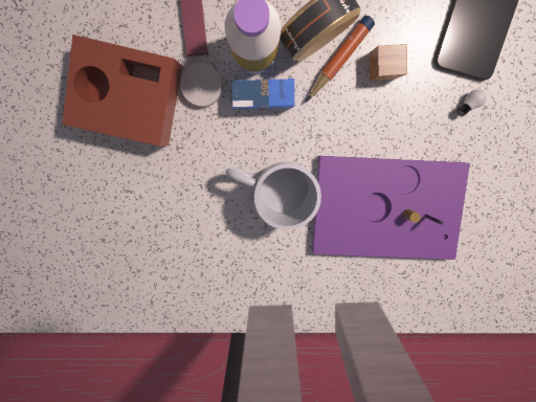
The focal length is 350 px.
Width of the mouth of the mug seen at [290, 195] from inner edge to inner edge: 6.5 cm
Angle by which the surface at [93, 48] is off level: 0°
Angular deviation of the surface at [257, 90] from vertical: 90°
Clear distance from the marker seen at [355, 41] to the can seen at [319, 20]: 0.9 cm
